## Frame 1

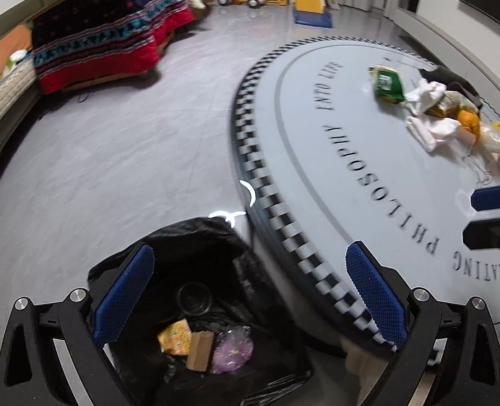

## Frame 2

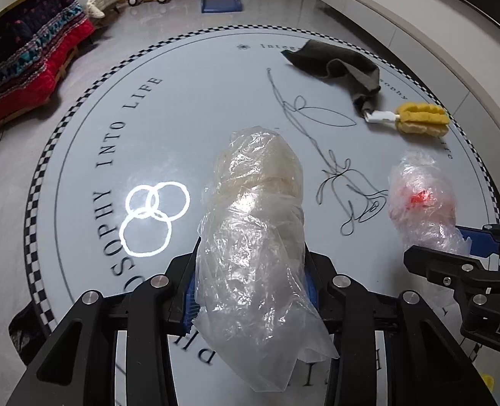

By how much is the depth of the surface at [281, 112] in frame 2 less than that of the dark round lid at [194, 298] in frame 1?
8.1 inches.
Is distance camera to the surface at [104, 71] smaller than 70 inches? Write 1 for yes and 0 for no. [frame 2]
1
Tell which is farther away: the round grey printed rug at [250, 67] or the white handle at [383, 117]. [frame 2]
The round grey printed rug.
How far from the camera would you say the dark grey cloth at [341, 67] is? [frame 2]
Approximately 12.5 inches.
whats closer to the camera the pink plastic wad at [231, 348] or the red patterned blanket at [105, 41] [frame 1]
The pink plastic wad.
